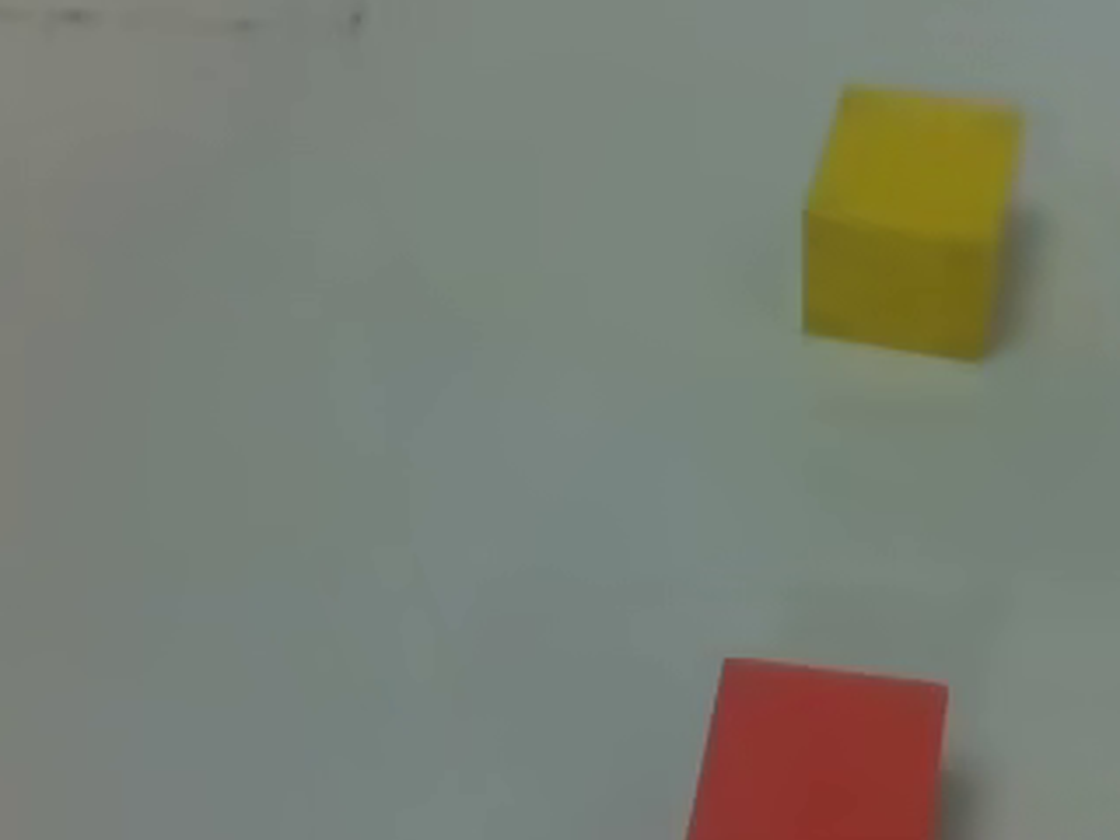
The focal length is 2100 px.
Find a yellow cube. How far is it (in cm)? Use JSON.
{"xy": [918, 166], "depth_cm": 44.8}
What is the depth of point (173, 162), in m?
0.514
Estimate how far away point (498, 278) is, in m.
0.486
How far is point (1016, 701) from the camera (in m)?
0.411
